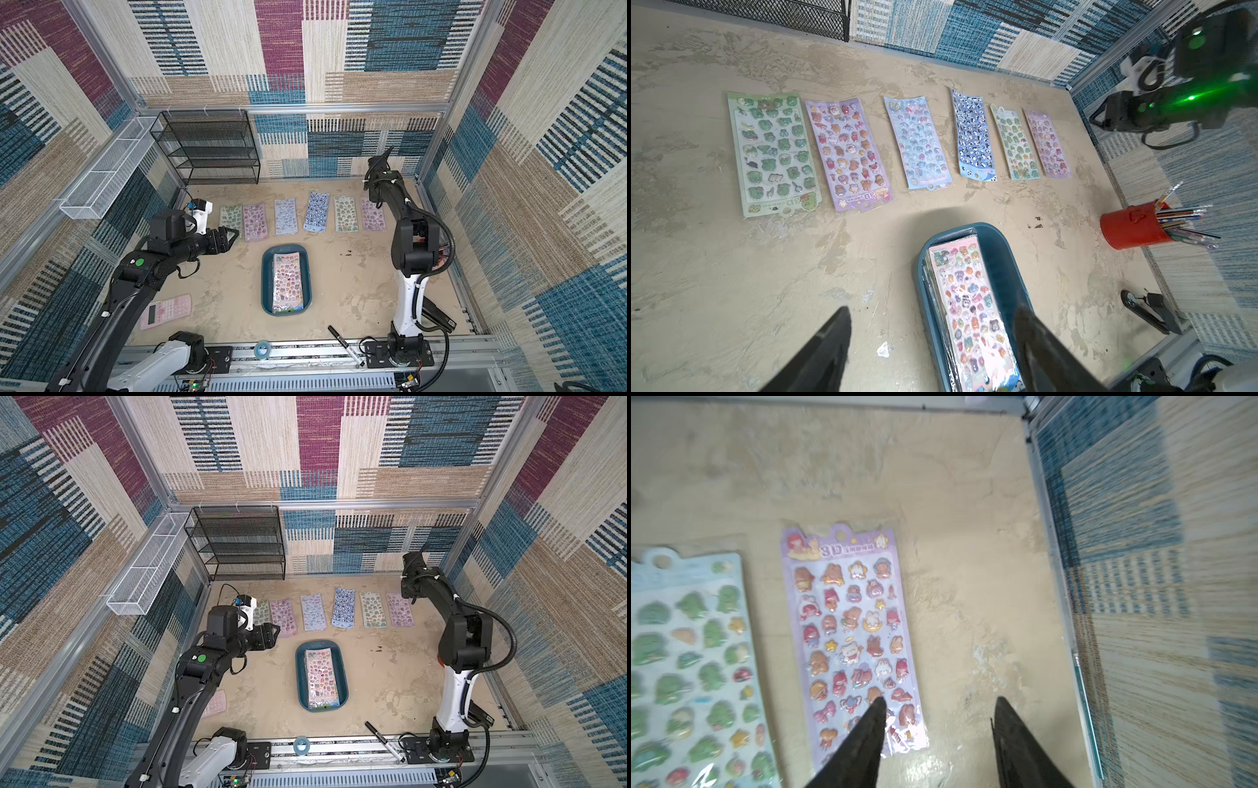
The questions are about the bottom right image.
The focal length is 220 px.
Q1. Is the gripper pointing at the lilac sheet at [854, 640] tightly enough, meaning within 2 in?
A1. No

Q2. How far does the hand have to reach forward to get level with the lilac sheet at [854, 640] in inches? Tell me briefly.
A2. Around 3.7 in forward.

